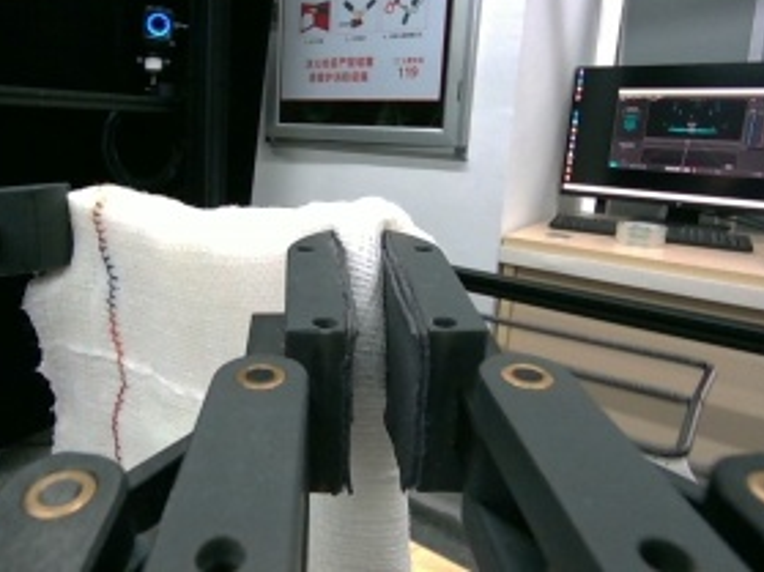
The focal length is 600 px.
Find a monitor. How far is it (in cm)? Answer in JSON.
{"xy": [699, 138], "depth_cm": 147.7}
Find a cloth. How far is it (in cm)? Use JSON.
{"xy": [141, 313], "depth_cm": 16.7}
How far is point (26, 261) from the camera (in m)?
0.165
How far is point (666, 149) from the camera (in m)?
1.527
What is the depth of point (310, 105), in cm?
167.8
